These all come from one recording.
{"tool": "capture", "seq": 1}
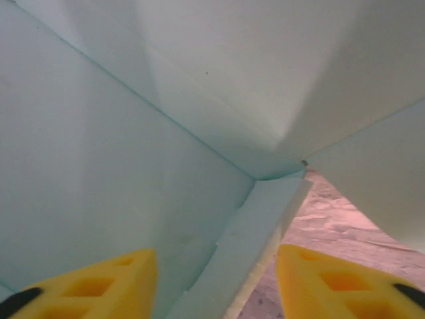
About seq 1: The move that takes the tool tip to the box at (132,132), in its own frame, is 0.040 metres left, 0.030 metres up and 0.051 metres forward.
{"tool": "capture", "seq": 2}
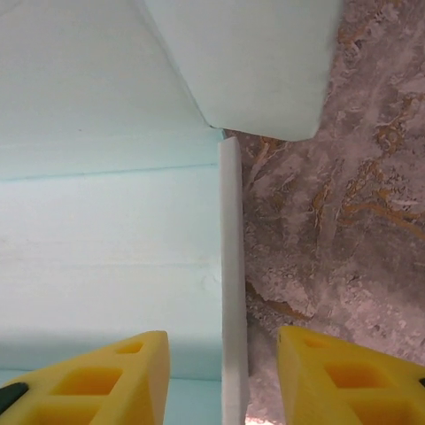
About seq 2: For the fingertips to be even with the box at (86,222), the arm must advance 0.086 metres.
